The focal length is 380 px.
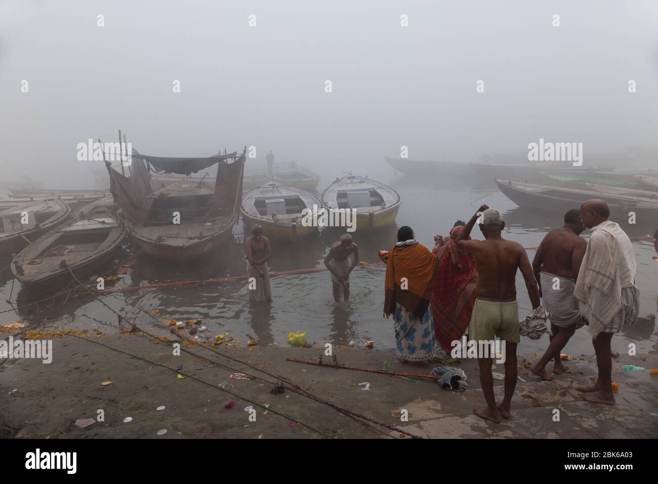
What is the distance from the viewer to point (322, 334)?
7125 millimetres

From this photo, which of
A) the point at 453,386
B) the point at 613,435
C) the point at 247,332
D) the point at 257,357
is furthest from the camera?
the point at 247,332

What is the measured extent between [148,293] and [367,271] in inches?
230

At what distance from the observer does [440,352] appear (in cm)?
509

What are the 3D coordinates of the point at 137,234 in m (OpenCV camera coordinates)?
(-5.95, -0.23, 11.84)

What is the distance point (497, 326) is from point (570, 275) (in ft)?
4.46

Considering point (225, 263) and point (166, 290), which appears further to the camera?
point (225, 263)

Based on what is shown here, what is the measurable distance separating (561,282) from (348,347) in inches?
132

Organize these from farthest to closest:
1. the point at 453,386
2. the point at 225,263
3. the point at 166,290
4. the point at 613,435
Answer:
the point at 225,263
the point at 166,290
the point at 453,386
the point at 613,435

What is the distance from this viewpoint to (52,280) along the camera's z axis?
918 cm

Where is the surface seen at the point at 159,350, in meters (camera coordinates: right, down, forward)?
(-2.47, 1.59, 5.57)

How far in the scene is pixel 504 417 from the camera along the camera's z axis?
341cm

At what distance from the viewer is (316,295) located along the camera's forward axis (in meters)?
9.10

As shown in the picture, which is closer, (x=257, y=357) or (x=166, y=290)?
(x=257, y=357)

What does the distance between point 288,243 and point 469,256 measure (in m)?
9.37

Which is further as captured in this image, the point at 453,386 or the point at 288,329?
the point at 288,329

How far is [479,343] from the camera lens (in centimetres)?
338

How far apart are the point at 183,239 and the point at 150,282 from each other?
154cm

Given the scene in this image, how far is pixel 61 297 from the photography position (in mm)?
9383

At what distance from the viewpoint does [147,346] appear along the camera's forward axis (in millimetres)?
5828

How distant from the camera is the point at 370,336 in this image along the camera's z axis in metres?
6.90

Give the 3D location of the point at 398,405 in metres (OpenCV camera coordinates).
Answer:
(0.68, 1.61, 3.75)

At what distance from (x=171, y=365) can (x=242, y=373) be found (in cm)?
107
